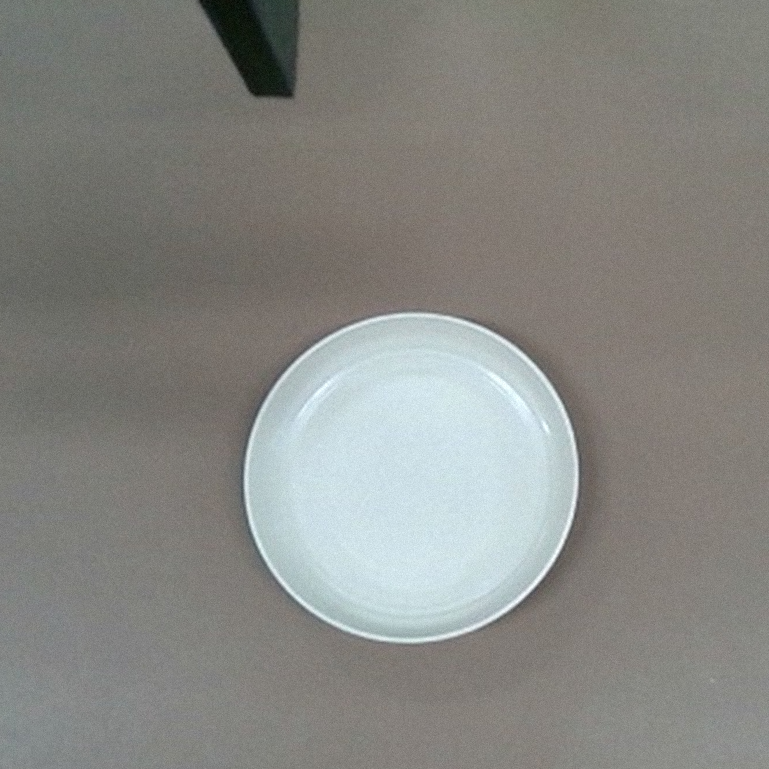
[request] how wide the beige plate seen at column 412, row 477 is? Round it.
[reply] Approx. 20 cm.
